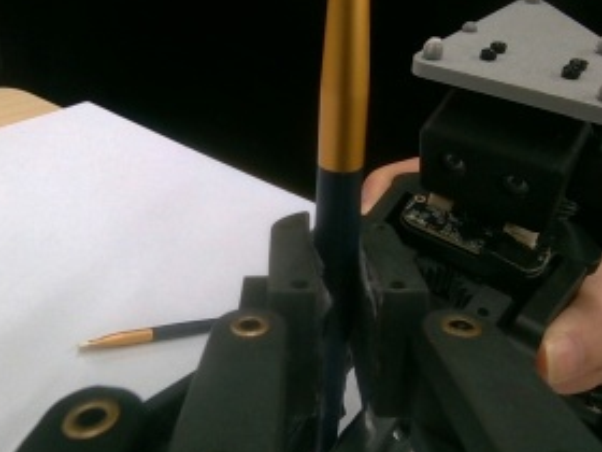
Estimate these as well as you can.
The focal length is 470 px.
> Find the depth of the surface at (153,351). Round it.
0.27 metres.
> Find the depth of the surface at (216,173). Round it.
0.48 metres.
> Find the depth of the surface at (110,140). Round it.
0.45 metres.
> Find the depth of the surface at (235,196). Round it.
0.45 metres.
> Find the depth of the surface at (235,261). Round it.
0.37 metres.
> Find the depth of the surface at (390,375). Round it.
0.08 metres.
